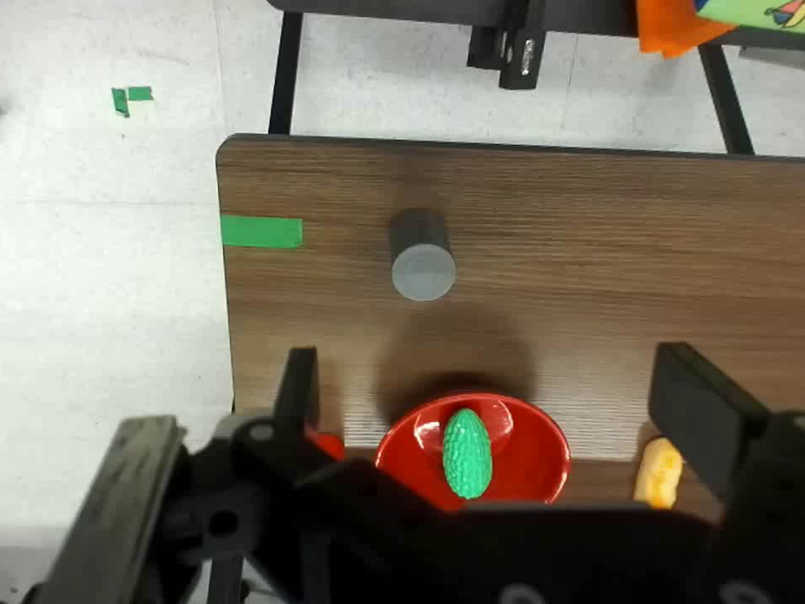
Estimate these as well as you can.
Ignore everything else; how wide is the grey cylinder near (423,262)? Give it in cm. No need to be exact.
4 cm.
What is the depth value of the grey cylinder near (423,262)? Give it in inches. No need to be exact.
16 in.
